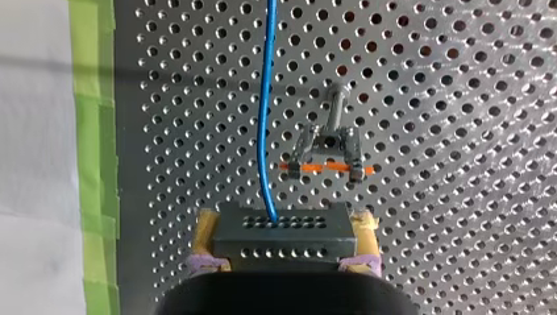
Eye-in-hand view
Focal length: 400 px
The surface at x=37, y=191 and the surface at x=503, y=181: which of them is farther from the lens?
surface at x=37, y=191
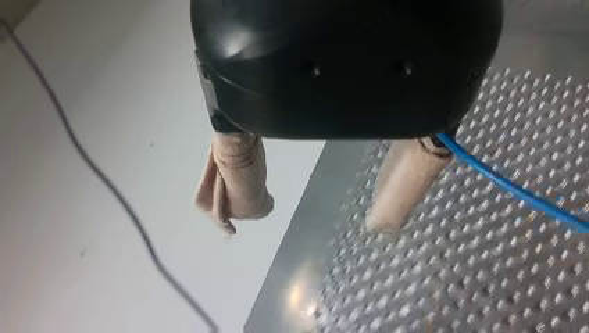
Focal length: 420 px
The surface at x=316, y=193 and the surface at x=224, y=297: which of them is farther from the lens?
surface at x=224, y=297
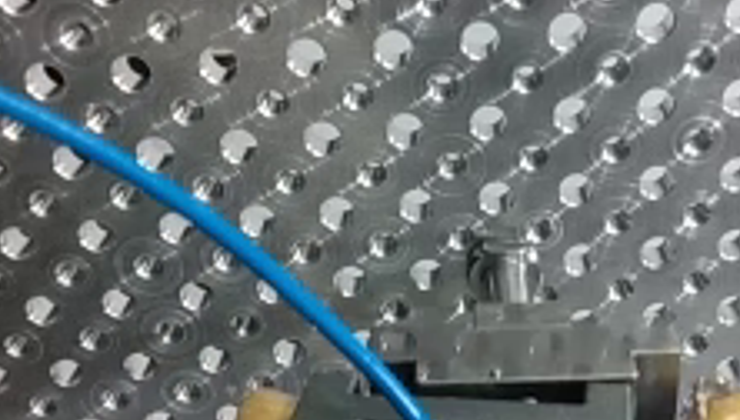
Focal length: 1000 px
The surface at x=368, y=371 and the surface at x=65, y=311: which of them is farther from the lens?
surface at x=65, y=311
